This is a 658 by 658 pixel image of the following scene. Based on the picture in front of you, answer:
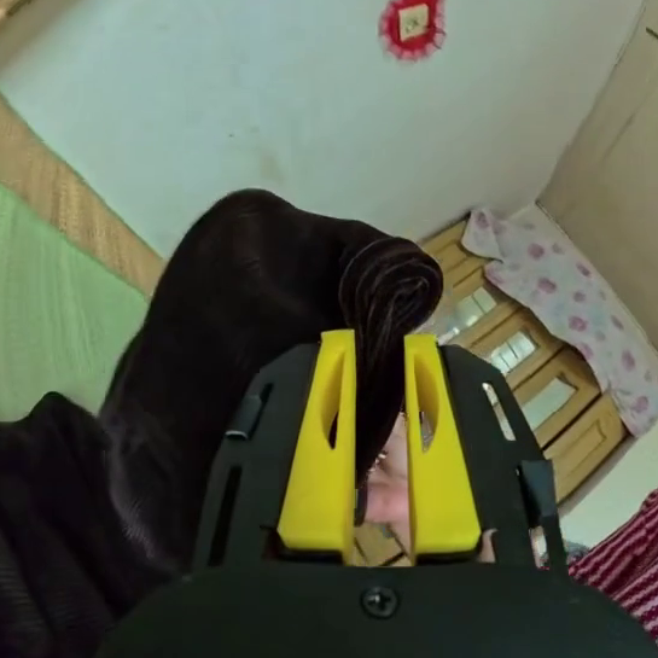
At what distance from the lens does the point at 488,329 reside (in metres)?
1.90

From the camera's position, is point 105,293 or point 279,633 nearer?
point 279,633

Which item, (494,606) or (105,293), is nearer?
(494,606)

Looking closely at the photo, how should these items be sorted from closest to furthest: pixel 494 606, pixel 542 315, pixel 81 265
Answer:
1. pixel 494 606
2. pixel 81 265
3. pixel 542 315

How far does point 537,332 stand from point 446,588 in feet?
7.14

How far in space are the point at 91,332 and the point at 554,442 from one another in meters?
2.10

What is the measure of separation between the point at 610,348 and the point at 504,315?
71.1cm

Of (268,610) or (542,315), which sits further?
(542,315)

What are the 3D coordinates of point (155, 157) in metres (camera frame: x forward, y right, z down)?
(0.774, -0.465, -0.443)

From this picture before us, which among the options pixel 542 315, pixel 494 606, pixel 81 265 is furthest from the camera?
pixel 542 315

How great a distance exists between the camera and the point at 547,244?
6.491 ft

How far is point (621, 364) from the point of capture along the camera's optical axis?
1.55m

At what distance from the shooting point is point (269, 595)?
0.152 ft

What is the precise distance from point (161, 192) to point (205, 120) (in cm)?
23.5

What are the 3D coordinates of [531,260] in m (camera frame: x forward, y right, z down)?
(1.928, 1.302, -0.465)

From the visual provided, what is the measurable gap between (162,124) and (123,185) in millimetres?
185

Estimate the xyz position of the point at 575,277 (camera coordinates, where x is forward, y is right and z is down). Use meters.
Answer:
(1.855, 1.614, -0.368)

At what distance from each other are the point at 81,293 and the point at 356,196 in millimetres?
1158

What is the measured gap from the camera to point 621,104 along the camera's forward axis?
1281mm

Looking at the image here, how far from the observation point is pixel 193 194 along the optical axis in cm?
94.7

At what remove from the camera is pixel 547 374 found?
174.5cm

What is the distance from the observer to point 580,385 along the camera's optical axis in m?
1.63

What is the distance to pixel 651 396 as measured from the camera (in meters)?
1.47
